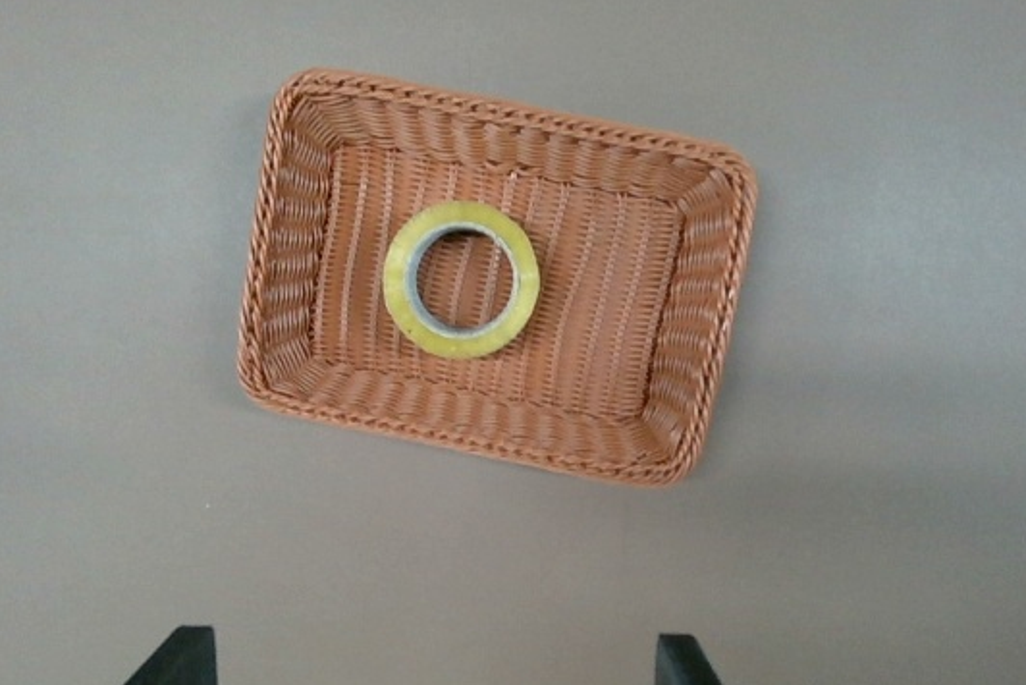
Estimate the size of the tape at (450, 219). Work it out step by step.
Actual size: about 11.3 cm
Opposite edges: (461, 201), (461, 357)
Apparent size = 357 - 201 = 156 px
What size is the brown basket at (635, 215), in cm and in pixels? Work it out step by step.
Actual size: about 34.5 cm
Opposite edges: (254, 231), (729, 324)
Apparent size = sqrt((729 - 254)^2 + (324 - 231)^2) = 484 px
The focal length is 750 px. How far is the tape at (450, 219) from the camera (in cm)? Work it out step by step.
Depth = focal length * actual size / apparent size = 750 * 11.3 / 156 = 54.3 cm
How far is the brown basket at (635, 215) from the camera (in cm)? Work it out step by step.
Depth = focal length * actual size / apparent size = 750 * 34.5 / 484 = 53.5 cm
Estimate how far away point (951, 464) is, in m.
0.594
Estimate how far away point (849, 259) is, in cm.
57.7
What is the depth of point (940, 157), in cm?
56.4
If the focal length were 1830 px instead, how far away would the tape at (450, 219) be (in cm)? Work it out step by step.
Depth = focal length * actual size / apparent size = 1830 * 11.3 / 156 = 132.6 cm
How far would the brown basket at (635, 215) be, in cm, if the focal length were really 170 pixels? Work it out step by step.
Depth = focal length * actual size / apparent size = 170 * 34.5 / 484 = 12.1 cm
